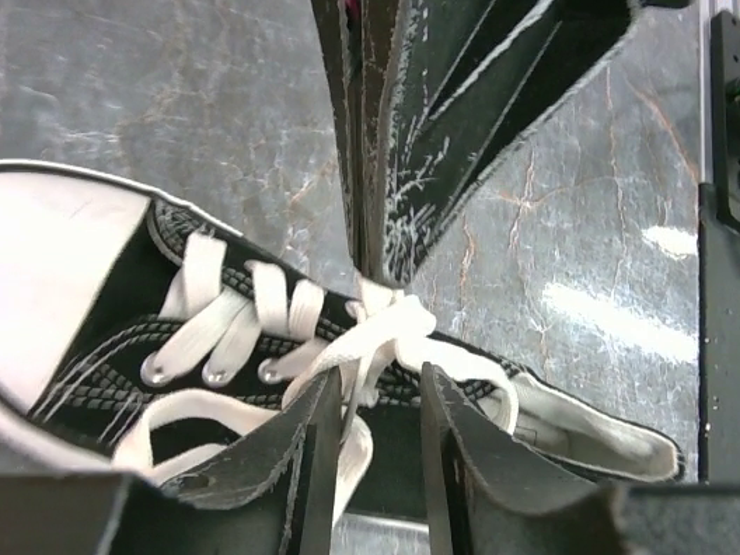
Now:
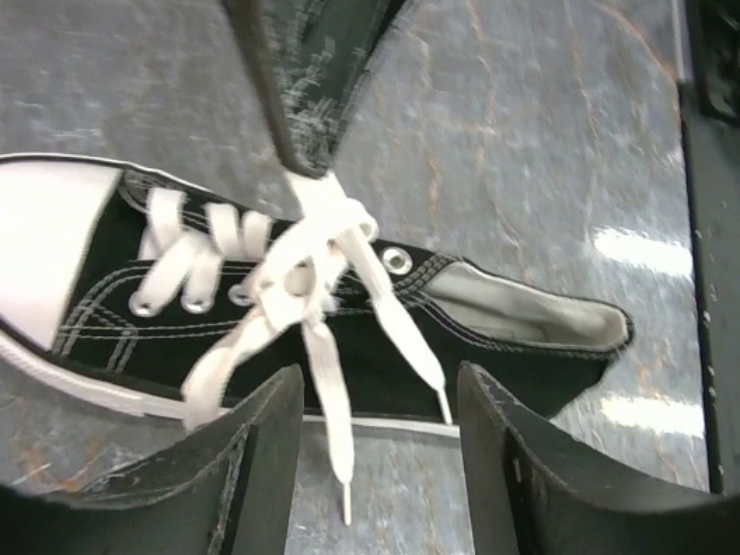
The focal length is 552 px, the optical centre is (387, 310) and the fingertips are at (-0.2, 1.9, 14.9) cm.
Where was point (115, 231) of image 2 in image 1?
[135, 277]
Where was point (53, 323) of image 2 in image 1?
[44, 377]
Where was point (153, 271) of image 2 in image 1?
[177, 332]
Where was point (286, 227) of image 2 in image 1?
[347, 314]
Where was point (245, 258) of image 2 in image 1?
[288, 334]
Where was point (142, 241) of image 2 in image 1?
[168, 294]
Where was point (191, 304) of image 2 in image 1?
[211, 374]
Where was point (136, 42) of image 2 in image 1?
[172, 43]
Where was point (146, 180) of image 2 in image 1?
[177, 216]
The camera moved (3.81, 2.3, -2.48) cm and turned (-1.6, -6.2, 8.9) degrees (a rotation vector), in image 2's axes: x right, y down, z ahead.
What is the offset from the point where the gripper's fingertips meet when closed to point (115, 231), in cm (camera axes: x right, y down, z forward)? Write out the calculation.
In image 1: (135, 277)
Lens distortion: small
Without the rotation = (135, 277) rotated by (1.6, 6.2, -8.9) degrees = (200, 297)
Parallax in x = 200 - 115 = 85 px
Pixels from centre = 200 - 387 = -187 px
Depth = (focal length * move right - pixels from centre * move ahead) / parallax = (552 * 3.81 - (-187) * (-2.48)) / 85 = (2103.12 - 463.76) / 85 = 1639.36 / 85 = 19.3 cm
Right of the camera = (x - centre x) * depth / focal length = (115 - 387) * 19.3 / 552 = -9.5 cm
Down from the camera = (y - centre y) * depth / focal length = (231 - 310) * 19.3 / 552 = -2.8 cm
From the fingertips = (right, down, depth) - fingertips = (-9.5, -2.8, 19.3) - (-0.2, 1.9, 14.9) = (-9.3, -4.7, 4.4) cm
If I closed now, would that point be between the fingertips? no
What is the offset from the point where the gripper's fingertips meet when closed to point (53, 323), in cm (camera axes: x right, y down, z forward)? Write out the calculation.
In image 1: (44, 377)
Lens distortion: small
Without the rotation = (44, 377) rotated by (1.6, 6.2, -8.9) degrees = (135, 403)
Parallax in x = 135 - 53 = 82 px
Pixels from centre = 135 - 387 = -252 px
Depth = (focal length * move right - pixels from centre * move ahead) / parallax = (552 * 3.81 - (-252) * (-2.48)) / 82 = (2103.12 - 624.96) / 82 = 1478.16 / 82 = 18.0 cm
Right of the camera = (x - centre x) * depth / focal length = (53 - 387) * 18.0 / 552 = -10.9 cm
Down from the camera = (y - centre y) * depth / focal length = (323 - 310) * 18.0 / 552 = 0.4 cm
From the fingertips = (right, down, depth) - fingertips = (-10.9, 0.4, 18.0) - (-0.2, 1.9, 14.9) = (-10.7, -1.5, 3.1) cm
If I closed now, would that point be between the fingertips? no
